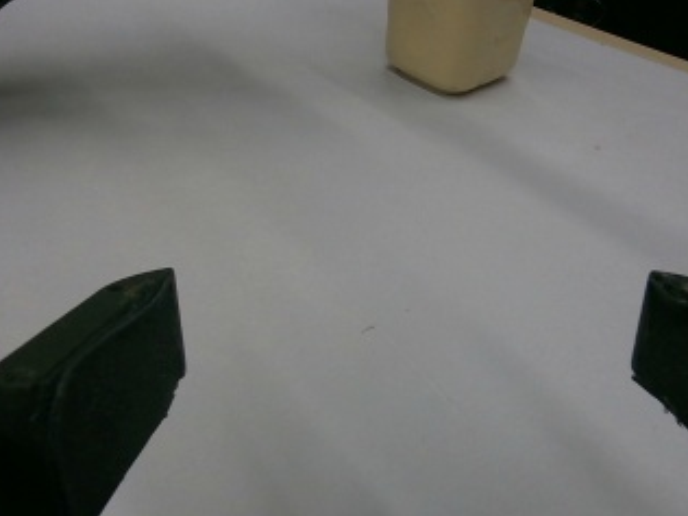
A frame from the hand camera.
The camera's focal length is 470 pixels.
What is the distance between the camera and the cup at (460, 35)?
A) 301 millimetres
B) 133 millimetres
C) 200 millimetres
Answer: A)
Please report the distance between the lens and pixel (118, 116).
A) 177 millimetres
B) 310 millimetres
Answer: B)
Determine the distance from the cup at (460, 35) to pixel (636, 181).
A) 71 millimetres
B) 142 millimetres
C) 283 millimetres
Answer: B)
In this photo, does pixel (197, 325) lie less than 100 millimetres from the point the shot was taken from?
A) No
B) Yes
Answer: A)
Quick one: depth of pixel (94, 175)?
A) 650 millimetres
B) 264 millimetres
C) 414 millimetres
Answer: B)
